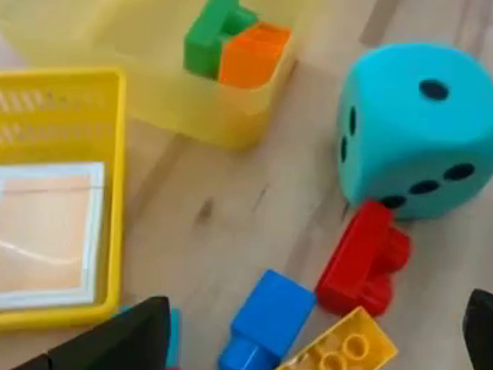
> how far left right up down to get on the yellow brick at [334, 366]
2.0cm to the right; 9.2cm down
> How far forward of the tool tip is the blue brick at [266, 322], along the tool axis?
approximately 10.7cm
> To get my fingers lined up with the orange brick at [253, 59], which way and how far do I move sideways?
2.5cm to the left
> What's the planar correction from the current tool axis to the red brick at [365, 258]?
3.9cm to the right; 4.4cm down
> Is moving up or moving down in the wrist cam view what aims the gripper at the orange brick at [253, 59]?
up
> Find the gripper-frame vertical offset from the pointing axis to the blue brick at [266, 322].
6.7cm down
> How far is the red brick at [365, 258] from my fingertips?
approximately 15.1cm
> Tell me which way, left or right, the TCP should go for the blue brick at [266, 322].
left
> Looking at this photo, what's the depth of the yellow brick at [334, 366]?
approximately 23.9cm
